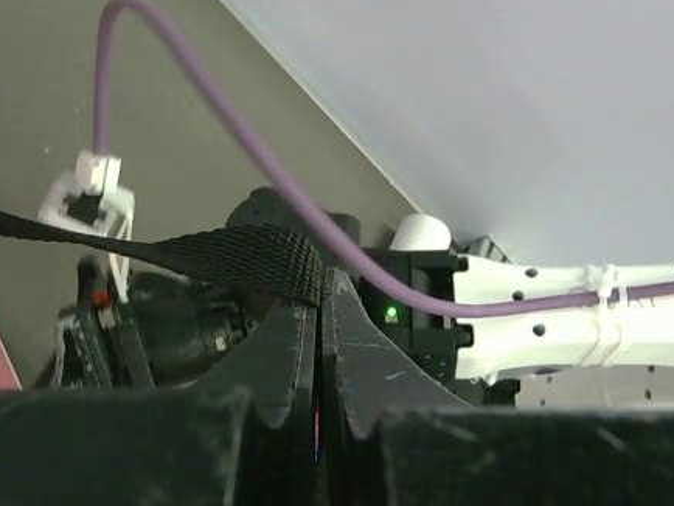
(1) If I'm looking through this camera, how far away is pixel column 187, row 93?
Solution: It's roughly 64.2 cm from the lens.
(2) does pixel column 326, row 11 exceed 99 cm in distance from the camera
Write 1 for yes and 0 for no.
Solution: 0
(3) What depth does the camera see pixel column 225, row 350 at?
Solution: Around 35.5 cm.
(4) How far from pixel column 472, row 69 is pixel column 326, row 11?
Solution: About 19.8 cm apart.
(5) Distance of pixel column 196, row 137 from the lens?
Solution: The depth is 63.1 cm.
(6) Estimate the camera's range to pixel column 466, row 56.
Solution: I'd estimate 72.3 cm.
